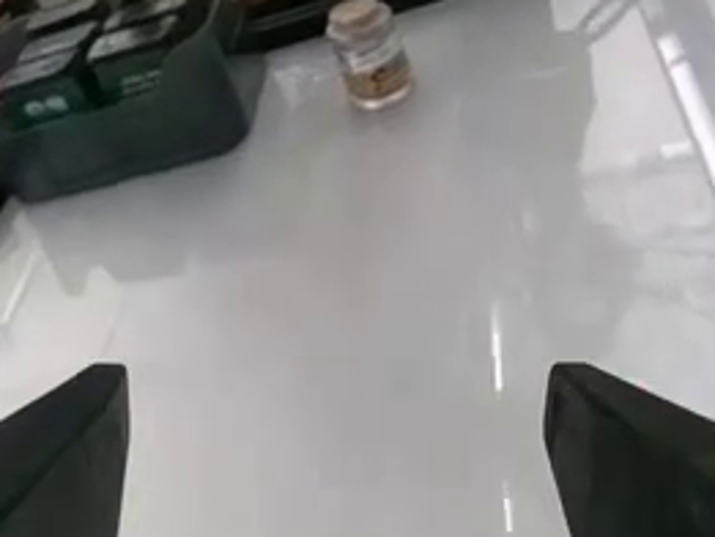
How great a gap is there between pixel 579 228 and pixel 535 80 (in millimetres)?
134

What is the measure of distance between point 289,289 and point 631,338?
0.166 m

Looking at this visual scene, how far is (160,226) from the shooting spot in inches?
20.73

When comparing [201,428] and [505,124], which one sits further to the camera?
[505,124]

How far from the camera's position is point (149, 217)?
1.767 ft

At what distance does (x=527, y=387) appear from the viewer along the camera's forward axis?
1.183ft

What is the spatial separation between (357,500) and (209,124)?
28.3 cm

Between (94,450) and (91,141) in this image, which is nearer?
(94,450)

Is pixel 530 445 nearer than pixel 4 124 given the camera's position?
Yes

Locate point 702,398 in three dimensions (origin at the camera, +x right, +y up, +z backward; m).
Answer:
(0.123, -0.047, -0.335)

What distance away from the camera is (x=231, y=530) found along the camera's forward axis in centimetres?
35.2

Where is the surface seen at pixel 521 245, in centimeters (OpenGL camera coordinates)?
(7.4, 1.1, -42.2)

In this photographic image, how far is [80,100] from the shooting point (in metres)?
0.537

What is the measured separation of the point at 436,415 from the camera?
364 mm

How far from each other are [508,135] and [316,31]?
21.8cm

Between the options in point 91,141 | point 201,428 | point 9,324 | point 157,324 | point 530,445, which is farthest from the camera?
point 91,141

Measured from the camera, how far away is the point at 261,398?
0.400 m

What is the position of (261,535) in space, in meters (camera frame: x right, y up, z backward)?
(-0.038, -0.104, -0.346)

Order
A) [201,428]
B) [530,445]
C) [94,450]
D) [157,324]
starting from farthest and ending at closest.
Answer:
[157,324] > [201,428] > [530,445] > [94,450]

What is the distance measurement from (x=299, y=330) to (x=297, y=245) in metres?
0.064

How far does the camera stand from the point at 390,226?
461 mm

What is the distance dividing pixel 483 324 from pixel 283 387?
93mm

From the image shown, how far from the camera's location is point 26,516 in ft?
0.232
